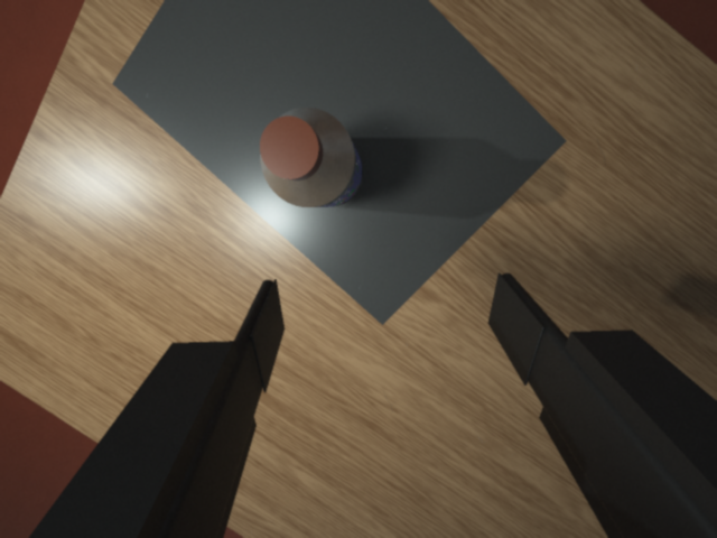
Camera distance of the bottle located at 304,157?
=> 16.1 cm
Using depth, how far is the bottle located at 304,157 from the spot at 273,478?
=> 35.2 cm
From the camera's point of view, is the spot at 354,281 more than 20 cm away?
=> yep
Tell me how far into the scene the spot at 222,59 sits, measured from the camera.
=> 27.3 cm
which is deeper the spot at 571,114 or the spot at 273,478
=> the spot at 273,478
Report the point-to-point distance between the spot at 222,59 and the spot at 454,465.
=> 44.4 cm
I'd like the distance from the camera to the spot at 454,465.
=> 33.4 cm
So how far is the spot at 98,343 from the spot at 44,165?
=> 18.1 cm
